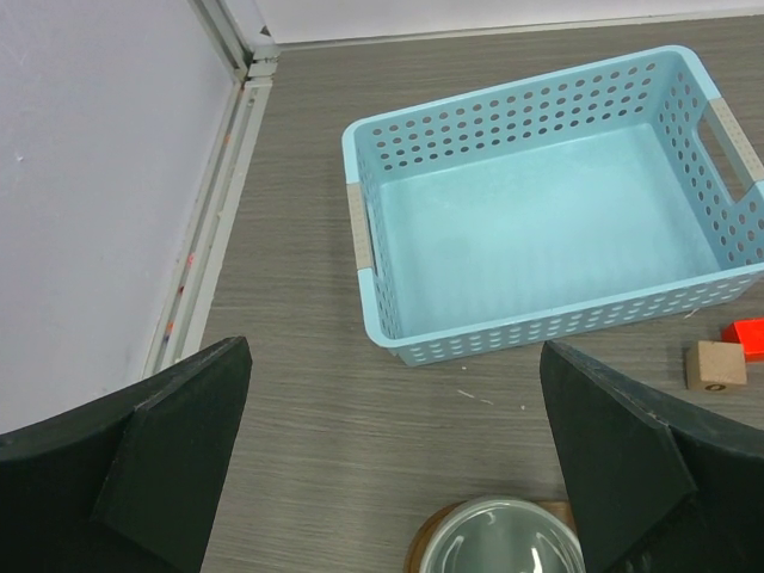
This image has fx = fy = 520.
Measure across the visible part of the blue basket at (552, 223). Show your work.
Actual span ≈ 29.5 cm
Opposite edges: (355, 253), (757, 160)
Span in pixels = √((757 − 355)² + (253 − 160)²) = 413 px
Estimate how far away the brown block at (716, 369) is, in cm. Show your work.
Actual span ≈ 3.5 cm
Opposite edges: (716, 342), (716, 390)
Span in pixels = 390 − 342 = 48 px
Distance from the camera = focal length × actual span / span in pixels = 520 × 3.5 / 48 = 37.9 cm
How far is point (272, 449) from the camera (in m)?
0.421
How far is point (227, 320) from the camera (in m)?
0.480
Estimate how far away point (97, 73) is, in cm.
45.8
